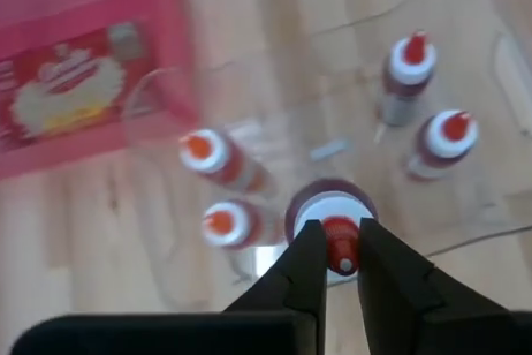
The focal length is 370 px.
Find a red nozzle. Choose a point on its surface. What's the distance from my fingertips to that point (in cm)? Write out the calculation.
Where the fingertips would meet: pixel (344, 237), depth ≈ 11.0 cm
Red nozzle: pixel (416, 45), depth ≈ 23.4 cm
Ahead = object depth − fingertip depth = 23.4 − 11.0 = 12.4 cm
Right of the fingertips ≈ 5.7 cm
Down from the fingertips ≈ -9.9 cm
Total distance = √(ahead² + right² + down²) = √(12.4² + 5.7² + (-9.9)²) = 16.9 cm
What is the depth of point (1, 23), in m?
0.396
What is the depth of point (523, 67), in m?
0.334
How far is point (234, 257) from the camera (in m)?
0.329
